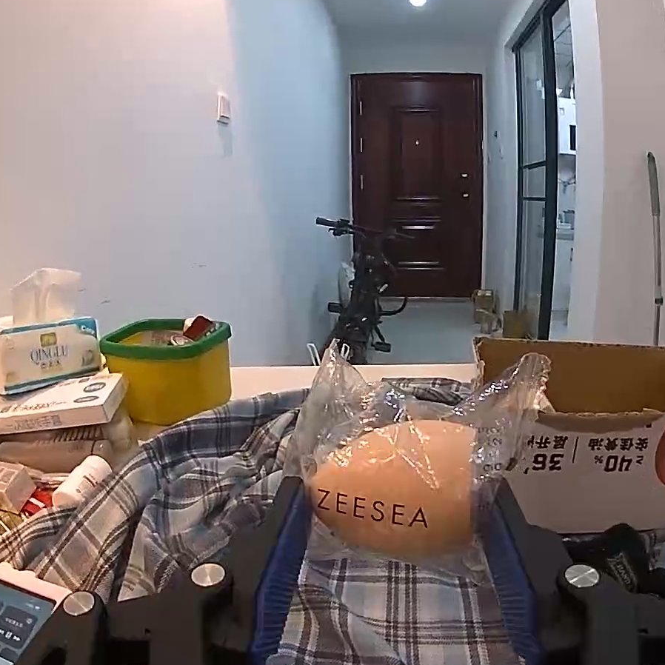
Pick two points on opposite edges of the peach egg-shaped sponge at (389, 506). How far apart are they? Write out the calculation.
True size ≈ 3.5 cm
Opposite edges: (389, 554), (391, 424)
Size in pixels = √((391 − 389)² + (554 − 424)²) = 130 px
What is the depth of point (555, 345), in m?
0.36
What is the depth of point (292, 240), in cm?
205.4
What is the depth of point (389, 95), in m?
3.63
